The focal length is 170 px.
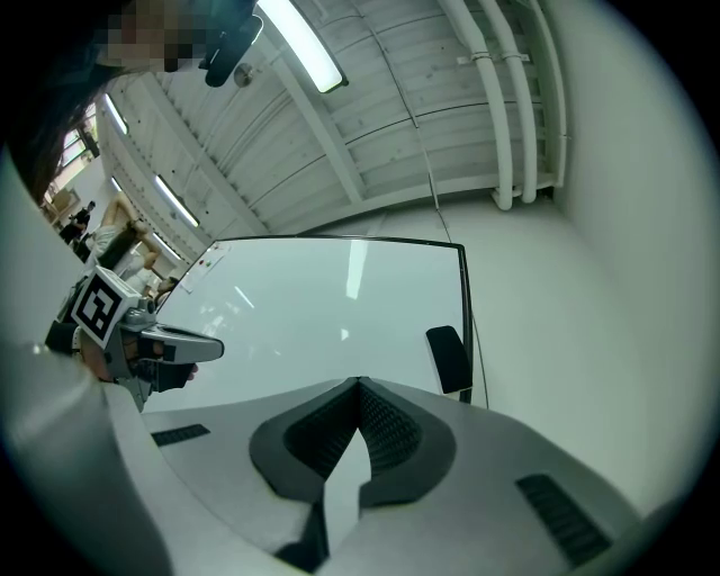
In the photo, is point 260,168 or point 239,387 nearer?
point 239,387

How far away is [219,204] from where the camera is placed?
6.824ft

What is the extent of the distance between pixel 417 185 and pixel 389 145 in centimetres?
40.1

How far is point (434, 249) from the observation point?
445 millimetres

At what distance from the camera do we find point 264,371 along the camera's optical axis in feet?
1.019

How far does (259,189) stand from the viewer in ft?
5.764

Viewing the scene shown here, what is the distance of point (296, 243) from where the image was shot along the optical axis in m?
0.565

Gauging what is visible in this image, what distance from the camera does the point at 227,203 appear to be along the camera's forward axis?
1801 mm

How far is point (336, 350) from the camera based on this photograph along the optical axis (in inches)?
12.54

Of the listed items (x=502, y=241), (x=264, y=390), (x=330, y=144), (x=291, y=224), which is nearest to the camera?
(x=264, y=390)

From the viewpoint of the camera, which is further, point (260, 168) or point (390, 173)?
point (260, 168)

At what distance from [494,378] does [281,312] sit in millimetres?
720

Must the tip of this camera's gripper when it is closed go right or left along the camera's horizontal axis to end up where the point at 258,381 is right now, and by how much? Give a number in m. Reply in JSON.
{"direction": "left", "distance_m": 0.206}

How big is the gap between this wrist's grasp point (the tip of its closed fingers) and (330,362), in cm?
22.1

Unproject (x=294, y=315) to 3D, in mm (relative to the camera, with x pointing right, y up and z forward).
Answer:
(-155, -56, 382)

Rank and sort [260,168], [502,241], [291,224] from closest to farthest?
[502,241] < [260,168] < [291,224]

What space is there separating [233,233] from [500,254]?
368.5cm

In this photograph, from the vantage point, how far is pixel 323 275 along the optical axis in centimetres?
44.7

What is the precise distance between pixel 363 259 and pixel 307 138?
5.144 feet

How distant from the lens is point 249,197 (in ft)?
6.197

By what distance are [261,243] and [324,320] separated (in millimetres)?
489

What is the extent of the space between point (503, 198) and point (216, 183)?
3043 mm

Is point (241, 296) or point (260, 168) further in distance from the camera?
point (260, 168)

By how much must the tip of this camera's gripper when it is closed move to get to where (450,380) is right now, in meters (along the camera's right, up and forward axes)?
(0.146, -0.084, 0.120)

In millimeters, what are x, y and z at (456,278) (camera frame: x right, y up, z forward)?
(231, 32, 376)

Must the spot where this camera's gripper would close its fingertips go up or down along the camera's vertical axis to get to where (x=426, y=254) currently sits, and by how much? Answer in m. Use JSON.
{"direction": "up", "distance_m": 0.153}

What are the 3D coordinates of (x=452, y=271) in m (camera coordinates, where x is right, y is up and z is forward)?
(0.230, 0.050, 0.390)
